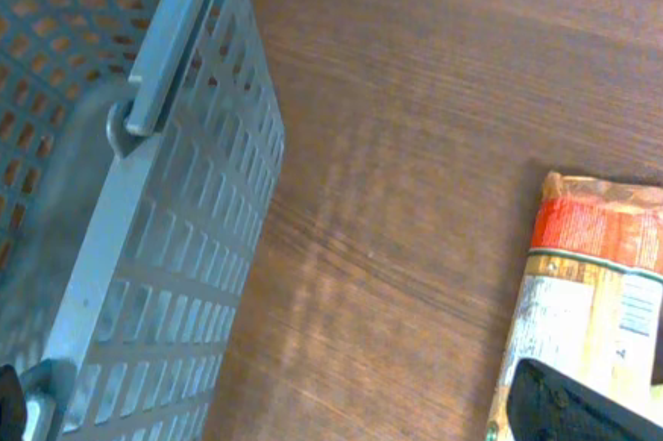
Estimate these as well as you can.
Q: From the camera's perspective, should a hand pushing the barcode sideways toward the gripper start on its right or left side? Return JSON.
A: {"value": "right"}
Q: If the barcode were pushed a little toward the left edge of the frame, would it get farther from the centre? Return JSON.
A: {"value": "no"}
